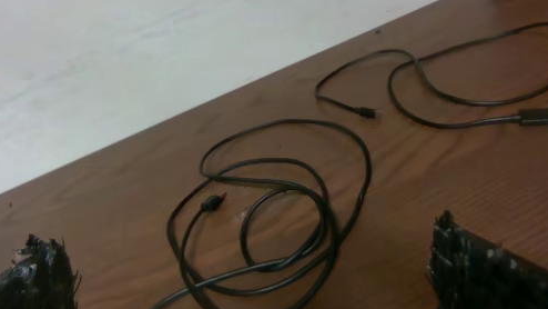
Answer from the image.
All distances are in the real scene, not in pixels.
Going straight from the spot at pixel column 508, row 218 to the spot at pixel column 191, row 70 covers 47.0 cm.
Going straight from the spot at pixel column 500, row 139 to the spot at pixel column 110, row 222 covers 41.9 cm.
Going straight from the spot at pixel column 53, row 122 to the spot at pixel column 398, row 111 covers 52.4 cm.
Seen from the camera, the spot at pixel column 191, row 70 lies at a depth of 58.2 cm.
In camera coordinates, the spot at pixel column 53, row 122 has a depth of 56.0 cm.
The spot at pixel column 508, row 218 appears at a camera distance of 27.6 cm.
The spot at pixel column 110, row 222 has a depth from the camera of 42.1 cm.
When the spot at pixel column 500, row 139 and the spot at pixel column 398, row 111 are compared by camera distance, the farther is the spot at pixel column 398, row 111.
